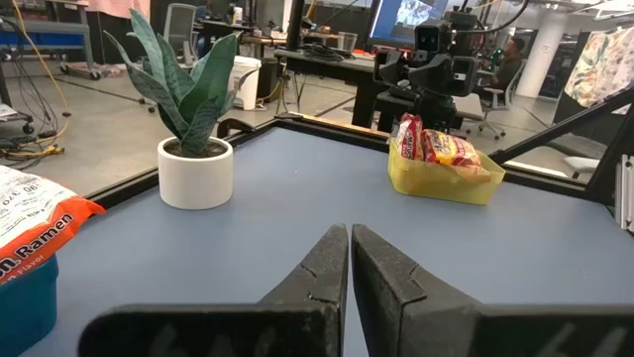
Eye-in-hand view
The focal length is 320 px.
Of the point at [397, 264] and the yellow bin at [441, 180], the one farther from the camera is the yellow bin at [441, 180].
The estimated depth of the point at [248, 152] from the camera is 0.639 m.
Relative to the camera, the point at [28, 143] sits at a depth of 2.309 m.
